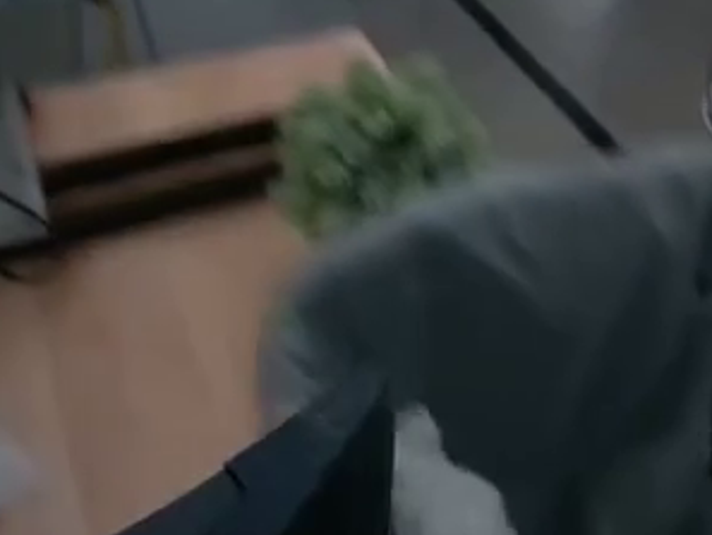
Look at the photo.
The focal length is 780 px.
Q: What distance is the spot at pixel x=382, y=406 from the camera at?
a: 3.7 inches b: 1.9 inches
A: a
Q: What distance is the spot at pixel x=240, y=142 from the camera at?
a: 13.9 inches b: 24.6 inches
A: b
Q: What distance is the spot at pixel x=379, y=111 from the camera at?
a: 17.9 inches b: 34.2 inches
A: a
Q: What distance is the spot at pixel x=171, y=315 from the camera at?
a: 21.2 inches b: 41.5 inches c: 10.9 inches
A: a
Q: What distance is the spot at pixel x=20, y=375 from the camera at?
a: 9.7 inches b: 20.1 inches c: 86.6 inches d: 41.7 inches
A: b
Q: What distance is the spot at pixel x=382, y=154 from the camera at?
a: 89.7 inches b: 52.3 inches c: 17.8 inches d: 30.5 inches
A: c
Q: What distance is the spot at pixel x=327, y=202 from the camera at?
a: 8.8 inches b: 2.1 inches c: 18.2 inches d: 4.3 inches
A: c
